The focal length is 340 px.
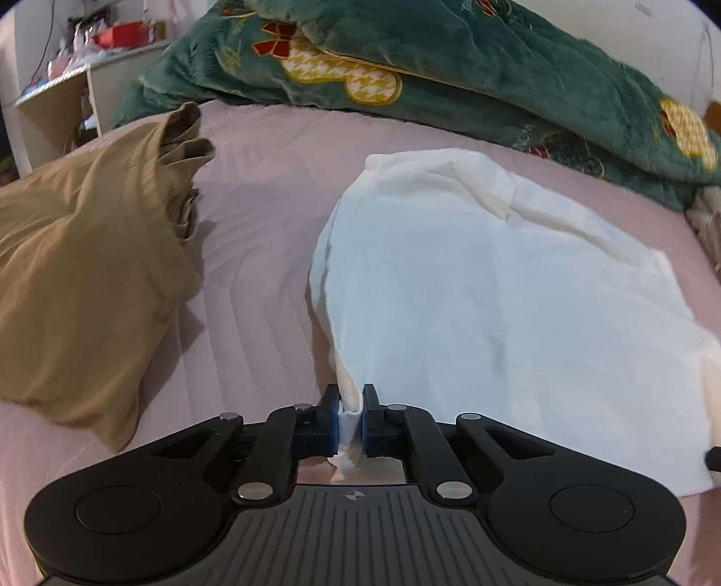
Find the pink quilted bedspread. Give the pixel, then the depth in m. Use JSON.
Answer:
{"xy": [262, 253], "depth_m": 0.233}

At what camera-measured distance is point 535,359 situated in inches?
7.10

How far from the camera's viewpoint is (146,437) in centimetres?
12.6

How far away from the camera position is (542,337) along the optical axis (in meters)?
0.193

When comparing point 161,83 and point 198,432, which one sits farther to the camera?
point 161,83

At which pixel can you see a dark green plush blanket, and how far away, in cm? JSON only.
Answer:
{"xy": [451, 59], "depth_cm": 38.6}

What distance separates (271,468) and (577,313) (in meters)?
0.234

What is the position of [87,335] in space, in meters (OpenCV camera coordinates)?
(-0.115, 0.010, 0.111)

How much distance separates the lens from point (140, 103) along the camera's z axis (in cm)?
48.8

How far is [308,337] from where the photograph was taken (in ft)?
0.604

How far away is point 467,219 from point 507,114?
0.349m

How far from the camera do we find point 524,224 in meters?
0.272

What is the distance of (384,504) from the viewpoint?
5.7 centimetres

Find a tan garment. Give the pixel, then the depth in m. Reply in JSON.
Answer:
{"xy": [86, 271], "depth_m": 0.110}

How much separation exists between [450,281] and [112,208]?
0.642 ft

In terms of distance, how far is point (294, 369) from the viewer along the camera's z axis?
16.9 centimetres

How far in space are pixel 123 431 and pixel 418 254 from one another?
0.202m

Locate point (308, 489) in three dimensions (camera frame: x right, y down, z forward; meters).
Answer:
(-0.010, 0.036, 0.062)

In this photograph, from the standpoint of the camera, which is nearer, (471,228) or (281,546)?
(281,546)

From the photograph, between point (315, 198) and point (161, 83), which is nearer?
point (315, 198)
